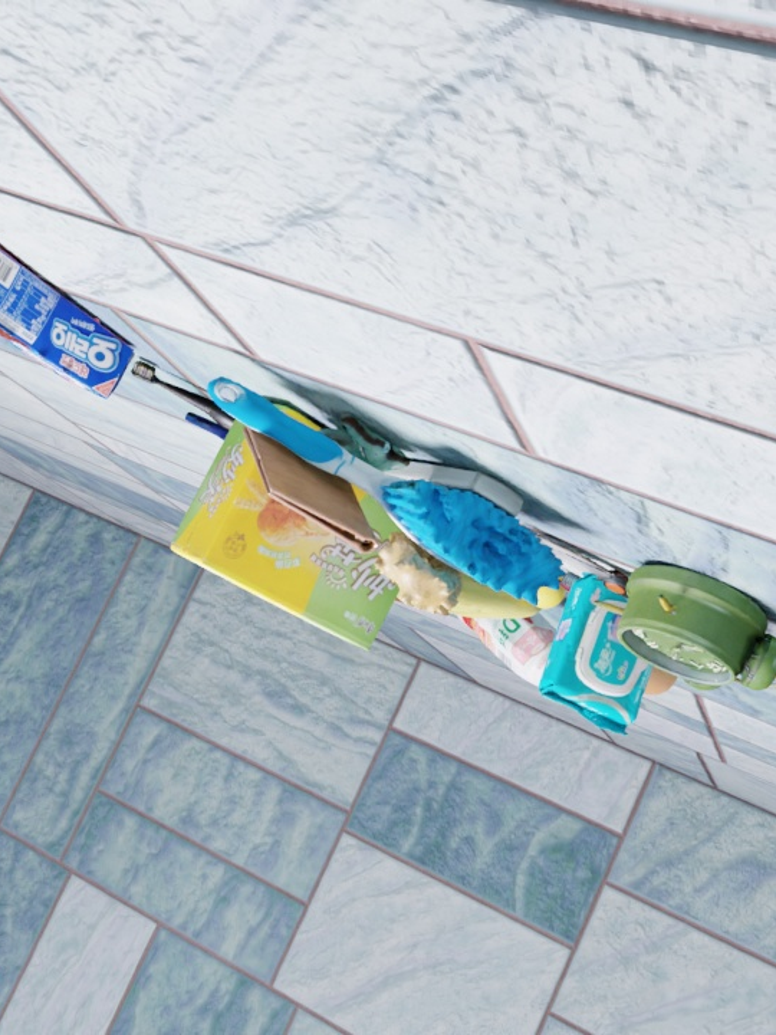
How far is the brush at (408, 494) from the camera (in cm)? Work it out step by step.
Opposite edges: (211, 379), (561, 580)
Physical span across the line of sight ≈ 32.3 cm
Span in the image = √((561 − 211)² + (580 − 379)²) = 404 px
Focal length ≈ 1320 px
Depth = focal length × physical span / span in the image = 1320 × 32.3 / 404 = 105.5 cm
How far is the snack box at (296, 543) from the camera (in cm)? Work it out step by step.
Opposite edges: (195, 493), (396, 598)
Physical span across the line of sight ≈ 20.7 cm
Span in the image = √((396 − 195)² + (598 − 493)²) = 227 px
Depth = focal length × physical span / span in the image = 1320 × 20.7 / 227 = 120.4 cm
